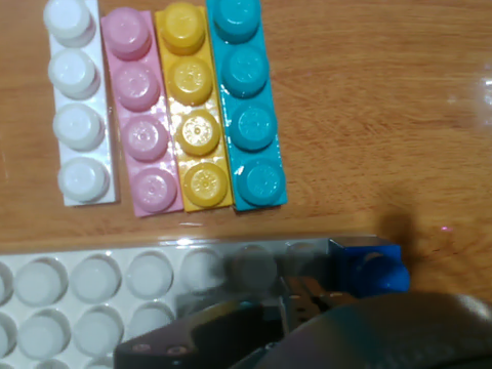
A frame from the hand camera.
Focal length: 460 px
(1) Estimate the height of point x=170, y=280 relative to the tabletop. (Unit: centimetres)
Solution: 3.6
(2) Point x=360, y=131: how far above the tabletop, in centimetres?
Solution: 0.0
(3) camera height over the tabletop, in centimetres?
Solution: 31.1
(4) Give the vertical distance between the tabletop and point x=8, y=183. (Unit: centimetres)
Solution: 0.0
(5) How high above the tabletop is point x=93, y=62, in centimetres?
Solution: 3.1
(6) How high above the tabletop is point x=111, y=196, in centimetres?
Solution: 2.0
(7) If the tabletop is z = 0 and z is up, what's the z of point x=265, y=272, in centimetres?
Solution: 3.2
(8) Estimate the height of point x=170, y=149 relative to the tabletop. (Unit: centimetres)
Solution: 2.1
